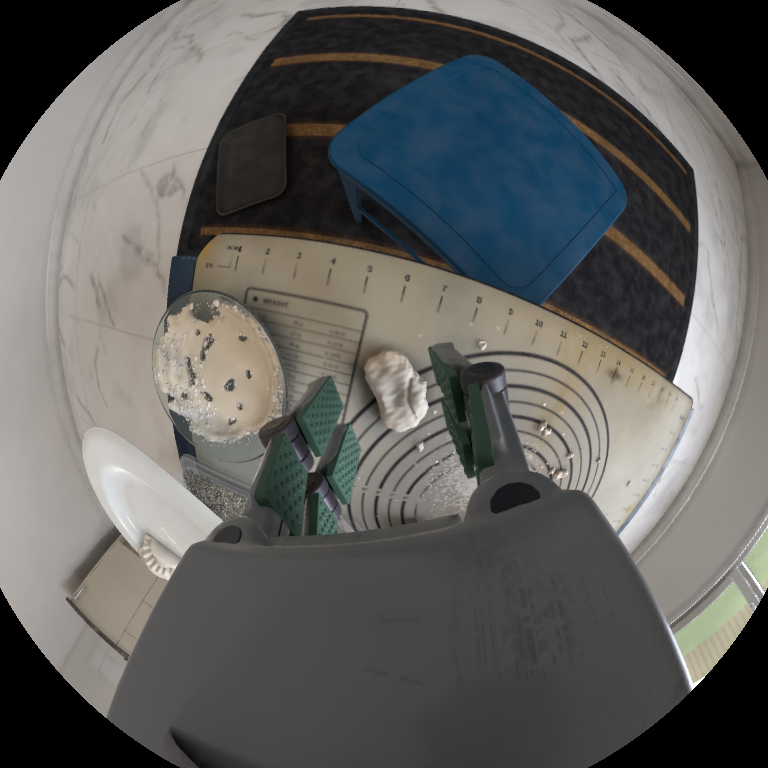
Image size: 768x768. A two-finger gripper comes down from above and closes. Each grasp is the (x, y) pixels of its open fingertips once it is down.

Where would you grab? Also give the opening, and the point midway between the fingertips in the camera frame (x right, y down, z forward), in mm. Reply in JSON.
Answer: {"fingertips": [[361, 399], [439, 374]], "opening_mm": 58, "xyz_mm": [11, 2, 182]}

